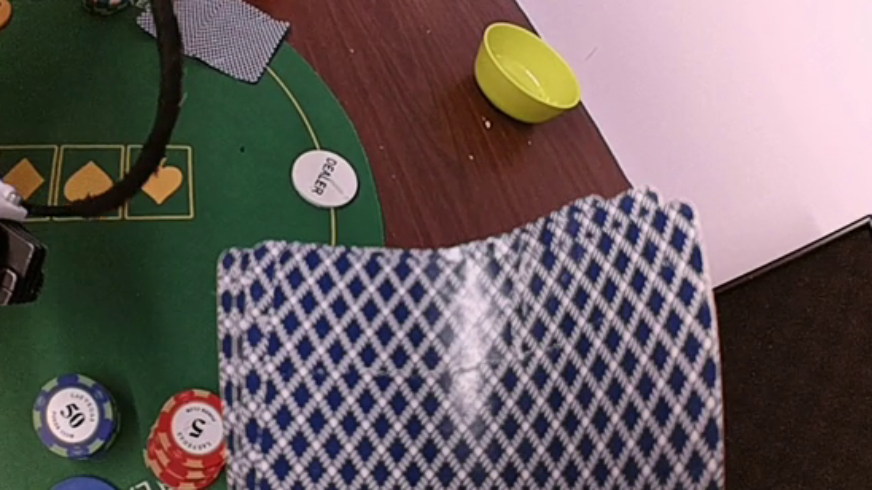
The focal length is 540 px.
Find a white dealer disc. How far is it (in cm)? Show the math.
Pixel: (325, 175)
Endpoints: (291, 179), (357, 179)
Apparent span = 357 - 291 = 66 px
Physical span ≈ 4.7 cm
Depth = focal length * physical span / apparent span = 540 * 4.7 / 66 = 38.5 cm
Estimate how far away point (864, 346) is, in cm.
29.3
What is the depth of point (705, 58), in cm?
49.1
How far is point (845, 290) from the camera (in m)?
0.309
